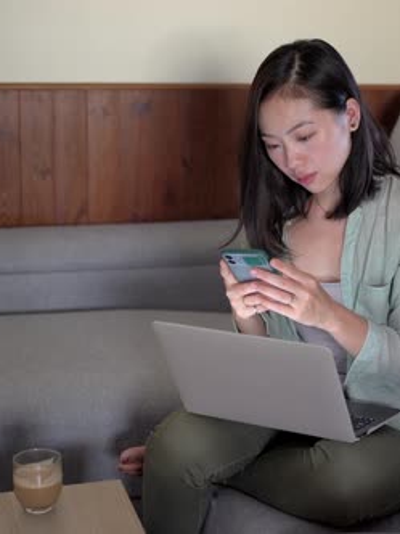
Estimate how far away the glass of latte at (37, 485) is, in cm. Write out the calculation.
Endpoints: (36, 447), (36, 515)
Actual span ≈ 9.6 cm
Span in pixels = 515 - 447 = 68 px
Focal length ≈ 1100 px
Distance = focal length × actual span / span in pixels = 1100 × 9.6 / 68 = 155.3 cm
